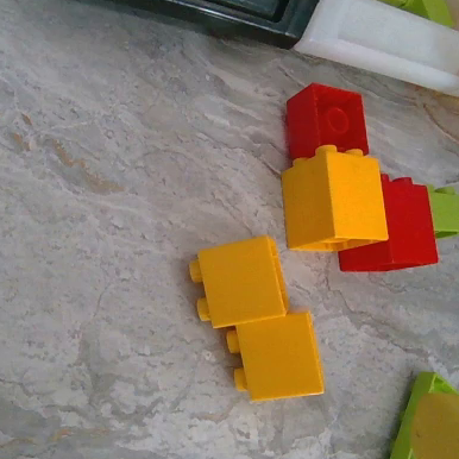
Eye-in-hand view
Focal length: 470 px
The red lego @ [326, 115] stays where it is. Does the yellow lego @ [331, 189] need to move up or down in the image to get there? up
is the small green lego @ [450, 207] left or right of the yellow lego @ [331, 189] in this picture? right
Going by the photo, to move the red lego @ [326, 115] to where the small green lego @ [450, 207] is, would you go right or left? right
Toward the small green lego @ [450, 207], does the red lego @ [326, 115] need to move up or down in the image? down
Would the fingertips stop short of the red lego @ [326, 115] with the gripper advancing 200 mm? no
